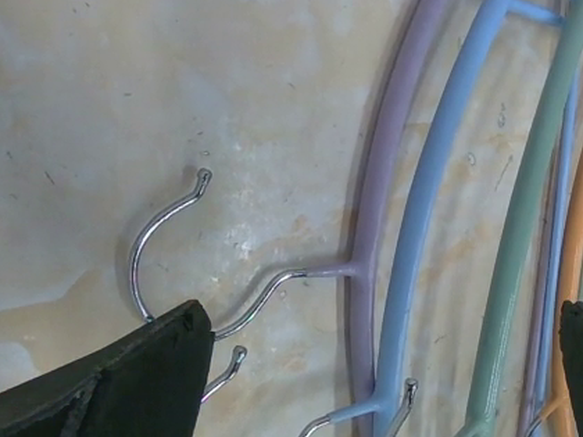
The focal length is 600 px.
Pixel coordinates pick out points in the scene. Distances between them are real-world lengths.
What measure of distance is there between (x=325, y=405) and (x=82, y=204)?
11.8 cm

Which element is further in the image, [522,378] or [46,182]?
[522,378]

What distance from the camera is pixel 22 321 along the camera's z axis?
17.9 centimetres

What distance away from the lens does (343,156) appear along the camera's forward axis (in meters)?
0.221

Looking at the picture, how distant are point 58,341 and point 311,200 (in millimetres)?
92

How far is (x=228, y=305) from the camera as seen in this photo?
8.18 inches

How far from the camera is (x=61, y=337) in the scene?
7.26 inches

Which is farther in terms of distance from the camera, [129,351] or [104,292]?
[104,292]

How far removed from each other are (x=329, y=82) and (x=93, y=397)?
0.147m

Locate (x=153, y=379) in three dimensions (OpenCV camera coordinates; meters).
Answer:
(-0.025, 0.030, 0.117)

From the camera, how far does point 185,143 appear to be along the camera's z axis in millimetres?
193

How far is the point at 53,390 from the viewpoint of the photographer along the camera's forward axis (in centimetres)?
9.6

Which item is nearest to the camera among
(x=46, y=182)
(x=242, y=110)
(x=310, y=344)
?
(x=46, y=182)

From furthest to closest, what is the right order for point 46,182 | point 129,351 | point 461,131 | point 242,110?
point 461,131 > point 242,110 > point 46,182 > point 129,351

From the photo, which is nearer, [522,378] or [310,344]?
[310,344]

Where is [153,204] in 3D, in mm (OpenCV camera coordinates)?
(-41, -4, 191)

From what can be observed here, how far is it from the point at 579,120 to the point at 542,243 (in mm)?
65

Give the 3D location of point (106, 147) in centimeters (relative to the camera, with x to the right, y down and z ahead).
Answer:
(-5.2, -2.0, 18.3)

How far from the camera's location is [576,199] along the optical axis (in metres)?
0.276

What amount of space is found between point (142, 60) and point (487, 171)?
0.152 m

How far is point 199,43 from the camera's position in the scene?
0.191 metres

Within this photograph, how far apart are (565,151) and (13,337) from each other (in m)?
0.238

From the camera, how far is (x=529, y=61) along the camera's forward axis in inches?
10.29
